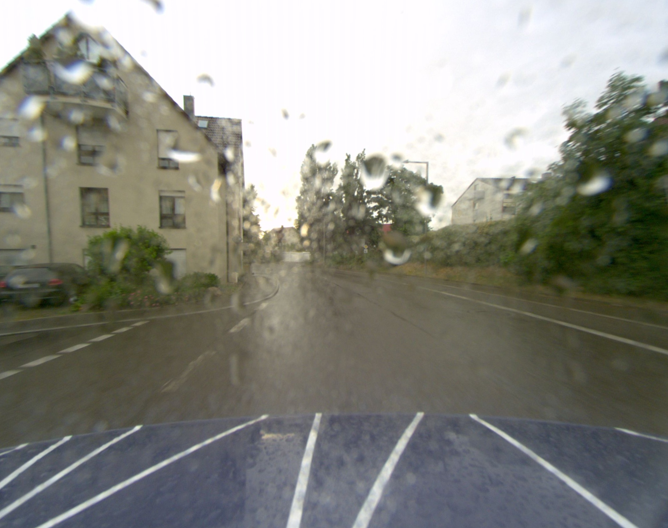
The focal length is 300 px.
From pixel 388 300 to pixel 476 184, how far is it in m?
45.1

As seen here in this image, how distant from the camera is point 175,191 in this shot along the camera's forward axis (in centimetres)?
1368

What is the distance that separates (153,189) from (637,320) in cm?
1756

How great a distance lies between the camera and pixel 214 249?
1432 centimetres

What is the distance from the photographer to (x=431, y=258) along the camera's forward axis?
24827 mm

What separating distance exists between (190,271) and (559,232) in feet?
48.5

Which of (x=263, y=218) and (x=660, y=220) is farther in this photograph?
(x=263, y=218)

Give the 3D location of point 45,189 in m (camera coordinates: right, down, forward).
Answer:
(-12.49, -3.21, 12.37)

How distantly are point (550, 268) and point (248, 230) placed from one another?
92.6 feet

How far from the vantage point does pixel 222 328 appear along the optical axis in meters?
7.40

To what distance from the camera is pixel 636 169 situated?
28.0 feet

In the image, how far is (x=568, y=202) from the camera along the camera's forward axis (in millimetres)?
10309

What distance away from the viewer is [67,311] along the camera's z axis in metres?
9.44

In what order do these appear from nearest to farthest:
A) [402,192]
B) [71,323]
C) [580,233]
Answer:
[71,323]
[580,233]
[402,192]

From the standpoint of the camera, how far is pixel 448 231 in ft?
67.4

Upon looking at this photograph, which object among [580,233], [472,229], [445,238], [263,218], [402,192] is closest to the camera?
[580,233]

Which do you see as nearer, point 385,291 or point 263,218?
point 385,291

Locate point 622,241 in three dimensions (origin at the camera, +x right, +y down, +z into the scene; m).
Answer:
(7.90, -0.63, 8.68)

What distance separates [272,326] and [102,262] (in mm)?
7290

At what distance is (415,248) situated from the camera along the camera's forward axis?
28928 mm

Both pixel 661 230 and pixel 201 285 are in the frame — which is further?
pixel 201 285

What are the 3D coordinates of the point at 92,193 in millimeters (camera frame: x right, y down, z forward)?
(-11121, -3228, 13259)

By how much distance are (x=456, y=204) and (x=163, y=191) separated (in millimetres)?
52414
